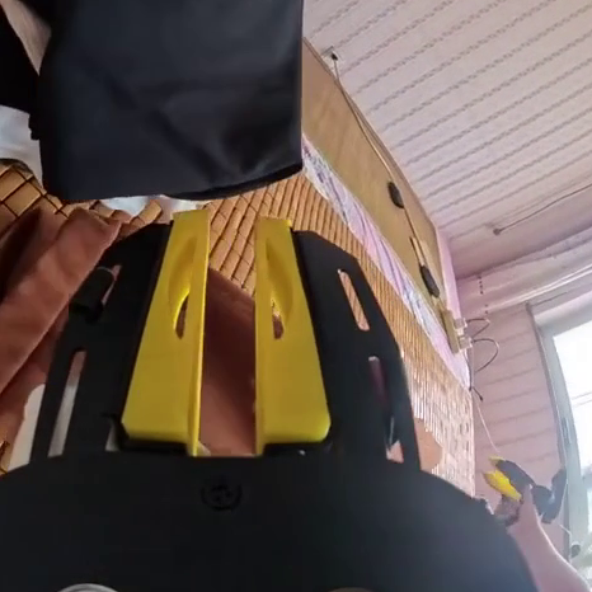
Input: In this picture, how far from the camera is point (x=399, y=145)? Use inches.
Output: Its depth is about 73.4 in.
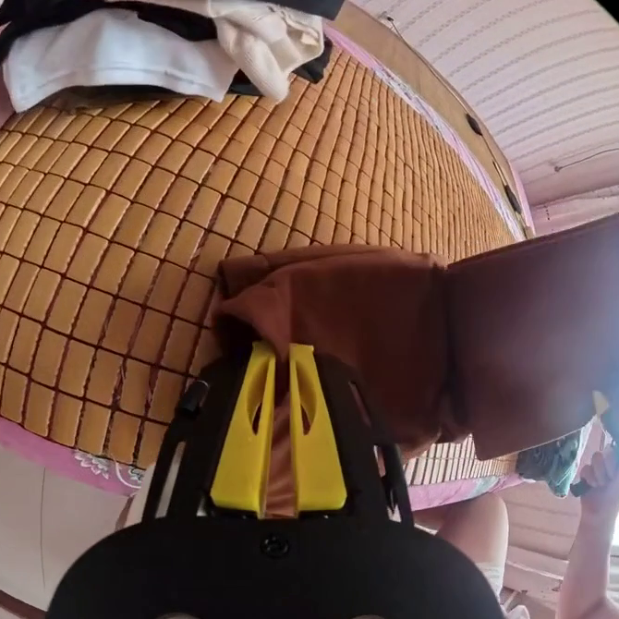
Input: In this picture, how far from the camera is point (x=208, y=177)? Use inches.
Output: Its depth is about 8.1 in.
